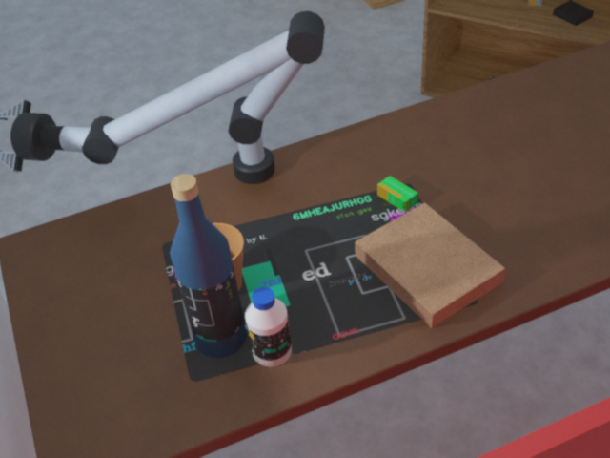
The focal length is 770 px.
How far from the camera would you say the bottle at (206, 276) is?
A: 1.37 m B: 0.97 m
B
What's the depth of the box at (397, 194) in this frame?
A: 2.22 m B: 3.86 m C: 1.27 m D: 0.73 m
C
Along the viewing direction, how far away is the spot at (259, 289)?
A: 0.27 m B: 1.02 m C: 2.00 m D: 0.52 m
B
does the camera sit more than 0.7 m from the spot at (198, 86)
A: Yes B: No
A
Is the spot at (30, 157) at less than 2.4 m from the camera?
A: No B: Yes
B
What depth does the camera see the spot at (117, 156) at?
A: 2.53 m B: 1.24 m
A
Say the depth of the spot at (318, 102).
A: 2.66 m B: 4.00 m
A
